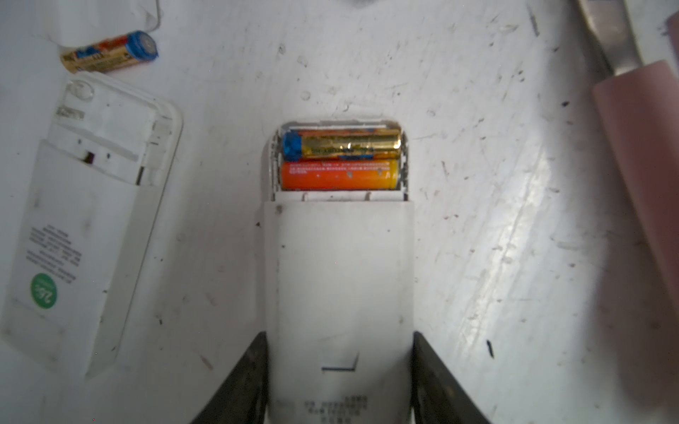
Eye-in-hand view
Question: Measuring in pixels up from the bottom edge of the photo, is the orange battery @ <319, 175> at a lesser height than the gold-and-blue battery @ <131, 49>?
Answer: Yes

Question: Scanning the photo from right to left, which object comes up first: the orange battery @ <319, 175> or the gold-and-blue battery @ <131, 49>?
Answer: The orange battery

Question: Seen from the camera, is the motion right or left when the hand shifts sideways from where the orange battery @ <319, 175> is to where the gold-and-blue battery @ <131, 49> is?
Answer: Left

